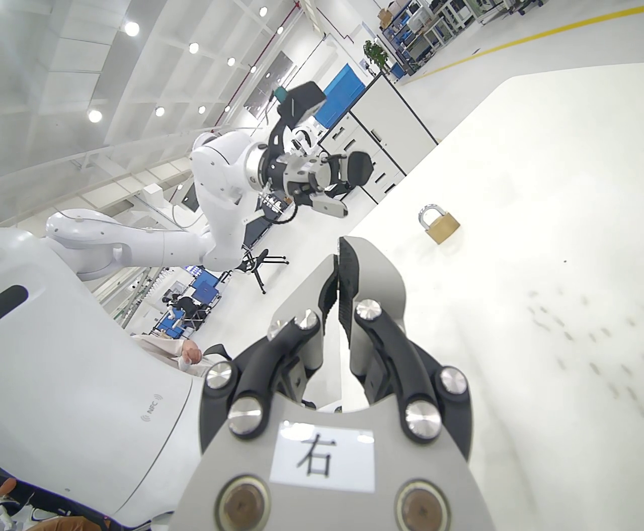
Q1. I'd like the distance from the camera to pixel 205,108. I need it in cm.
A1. 530.8 cm

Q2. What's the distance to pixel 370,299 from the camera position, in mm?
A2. 86 mm

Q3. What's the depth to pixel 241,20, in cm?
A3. 429.3 cm

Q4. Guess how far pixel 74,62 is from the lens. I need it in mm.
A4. 2447 mm

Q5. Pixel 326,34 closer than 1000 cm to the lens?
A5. yes

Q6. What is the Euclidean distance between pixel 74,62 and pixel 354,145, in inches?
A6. 136.1 in

